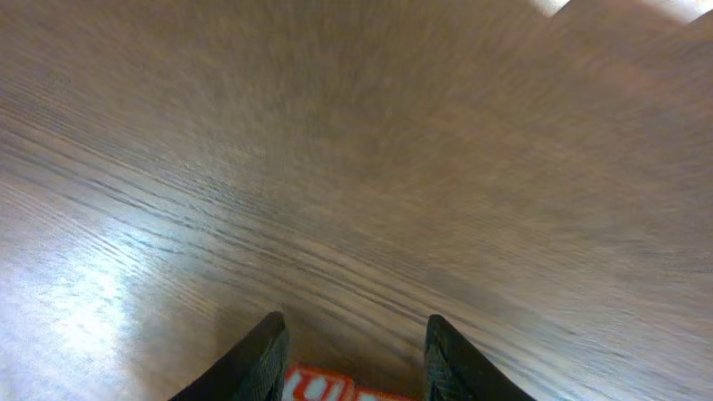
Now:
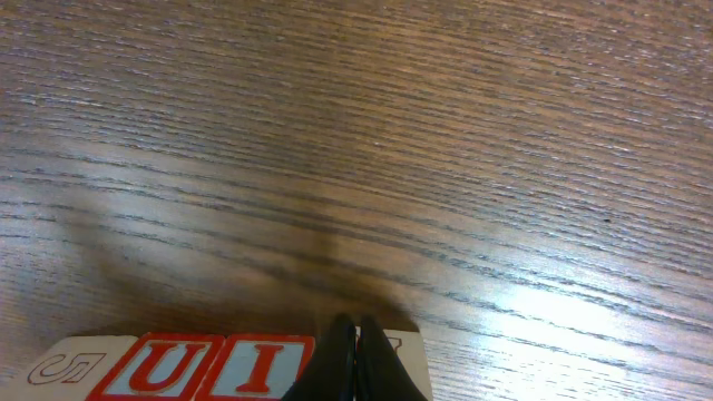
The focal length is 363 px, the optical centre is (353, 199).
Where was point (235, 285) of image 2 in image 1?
[375, 363]
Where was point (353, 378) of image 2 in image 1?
on the gripper
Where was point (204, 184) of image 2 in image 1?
[377, 286]
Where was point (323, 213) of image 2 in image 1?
[456, 328]
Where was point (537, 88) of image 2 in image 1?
[634, 281]
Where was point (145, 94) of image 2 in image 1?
[357, 219]
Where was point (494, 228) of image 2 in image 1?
[586, 374]
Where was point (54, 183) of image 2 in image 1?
[275, 258]
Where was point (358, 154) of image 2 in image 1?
[492, 293]
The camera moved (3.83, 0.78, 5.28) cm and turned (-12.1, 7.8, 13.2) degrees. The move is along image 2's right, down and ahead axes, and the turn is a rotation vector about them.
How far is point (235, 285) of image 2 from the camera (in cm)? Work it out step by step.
Same point in image 1: (375, 363)
Lens distortion: small
Without the rotation = (375, 363) rotated by (12.1, -7.8, -13.2) degrees = (352, 275)
Disparity in x = 352 − 235 = 117 px
Pixels from centre = 352 − 353 = -1 px
Depth = (focal length × move right − pixels from centre × move ahead) / disparity = (363 × 3.83 − (-1) × 5.28) / 117 = (1390.29 − (-5.28)) / 117 = 1395.57 / 117 = 11.9 cm
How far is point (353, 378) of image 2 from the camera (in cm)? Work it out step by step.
Same point in image 1: it moves with the camera, so can't triangulate
Depth ≈ 7.6 cm
